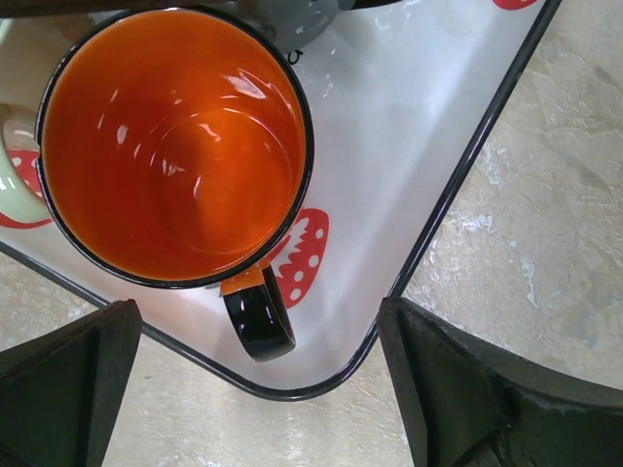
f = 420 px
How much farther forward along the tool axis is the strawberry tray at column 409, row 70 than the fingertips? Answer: about 12.3 centimetres
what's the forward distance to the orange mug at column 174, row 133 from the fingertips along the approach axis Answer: about 8.1 centimetres
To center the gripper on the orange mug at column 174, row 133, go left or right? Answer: left
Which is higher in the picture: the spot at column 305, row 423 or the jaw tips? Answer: the jaw tips
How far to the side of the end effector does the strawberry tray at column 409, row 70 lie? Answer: 7.2 centimetres right
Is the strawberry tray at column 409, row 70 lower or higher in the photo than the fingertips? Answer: higher
